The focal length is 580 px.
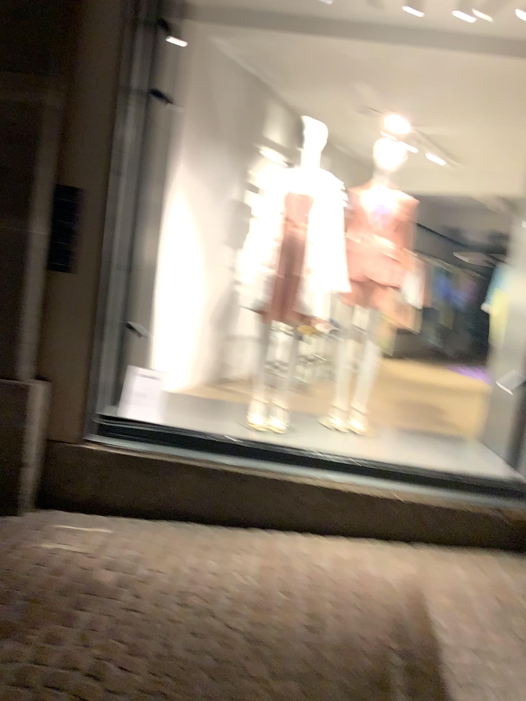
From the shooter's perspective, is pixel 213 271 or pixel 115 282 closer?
pixel 115 282

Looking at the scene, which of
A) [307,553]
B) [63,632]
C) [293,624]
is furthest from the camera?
[307,553]

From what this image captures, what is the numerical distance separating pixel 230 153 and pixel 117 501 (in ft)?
6.93

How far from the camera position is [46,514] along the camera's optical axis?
121 inches

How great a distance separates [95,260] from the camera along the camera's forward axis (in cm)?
309

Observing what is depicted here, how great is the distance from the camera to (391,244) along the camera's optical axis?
3518 mm

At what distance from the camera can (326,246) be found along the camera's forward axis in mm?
3438

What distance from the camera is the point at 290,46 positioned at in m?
4.27

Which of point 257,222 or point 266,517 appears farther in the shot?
point 257,222

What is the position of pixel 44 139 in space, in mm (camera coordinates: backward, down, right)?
(-2947, -1030, -1106)

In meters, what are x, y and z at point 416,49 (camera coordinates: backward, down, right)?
(-3.92, -1.98, 1.04)

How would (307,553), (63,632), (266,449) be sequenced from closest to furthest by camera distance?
(63,632) < (307,553) < (266,449)

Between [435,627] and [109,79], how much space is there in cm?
307

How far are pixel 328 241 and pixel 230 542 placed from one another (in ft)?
5.83

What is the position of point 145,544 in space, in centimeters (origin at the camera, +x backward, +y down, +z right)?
(-278, 97, -56)

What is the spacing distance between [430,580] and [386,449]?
45.0 inches

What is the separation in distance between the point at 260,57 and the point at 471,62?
5.14 ft

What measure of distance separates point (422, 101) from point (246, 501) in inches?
128

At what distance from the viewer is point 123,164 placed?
3123mm

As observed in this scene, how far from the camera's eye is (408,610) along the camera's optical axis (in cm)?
262

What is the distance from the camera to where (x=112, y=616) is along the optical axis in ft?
7.39

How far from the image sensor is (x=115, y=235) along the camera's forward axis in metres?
3.10

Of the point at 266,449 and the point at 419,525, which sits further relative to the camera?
the point at 266,449
